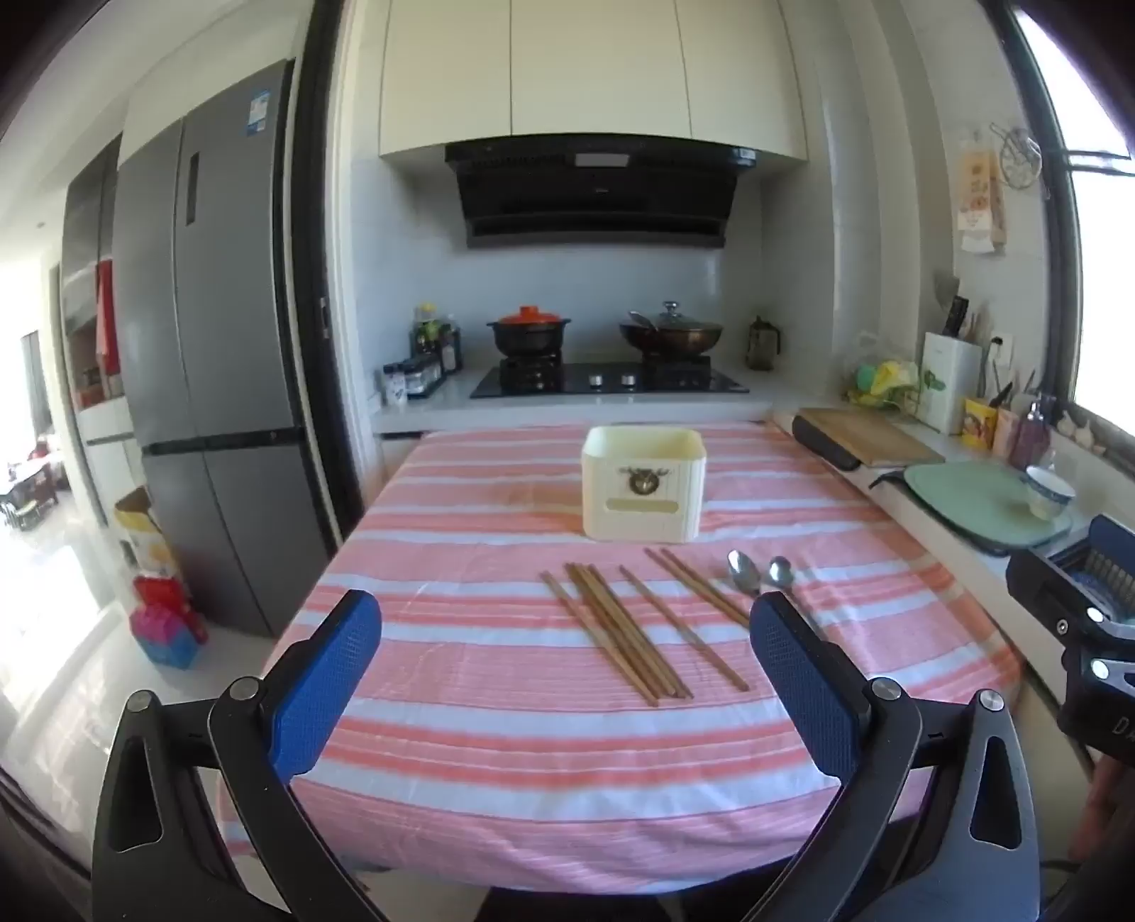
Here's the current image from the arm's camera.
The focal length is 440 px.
To push the fridge located at (222, 430) off the farther of the photo's left and right edges, which side of it do I poke, right or left?

left

Should a person facing the camera turn right to look at the fridge located at (222, 430)?

yes

